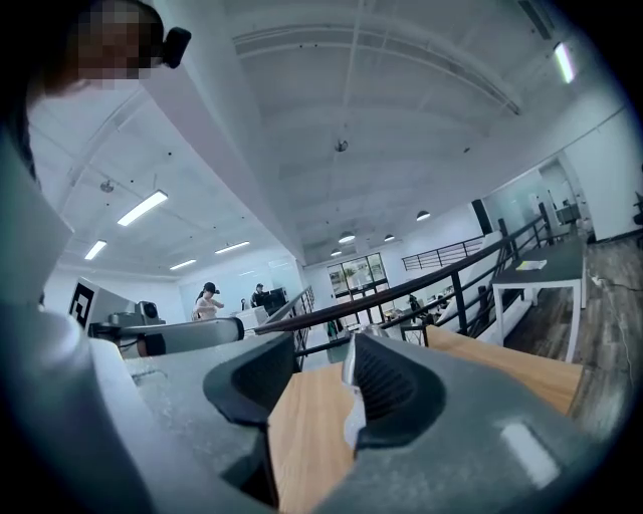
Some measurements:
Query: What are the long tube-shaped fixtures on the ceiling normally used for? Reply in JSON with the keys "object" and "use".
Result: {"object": "ceiling light", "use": "lighting up a room"}
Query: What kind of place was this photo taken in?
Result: It was taken indoors, in a bright, open workspace with white walls and a high white ceiling.
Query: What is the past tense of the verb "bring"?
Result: Brought
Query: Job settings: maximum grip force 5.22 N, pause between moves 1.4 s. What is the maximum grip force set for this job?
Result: 5.22 N
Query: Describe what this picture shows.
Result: A wide-angle view past dark gripper fingers shows a large white room with railings, tables, ceiling lights and a few people.
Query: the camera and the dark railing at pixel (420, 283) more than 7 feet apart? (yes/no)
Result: No
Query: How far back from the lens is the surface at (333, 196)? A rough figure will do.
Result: 15 feet
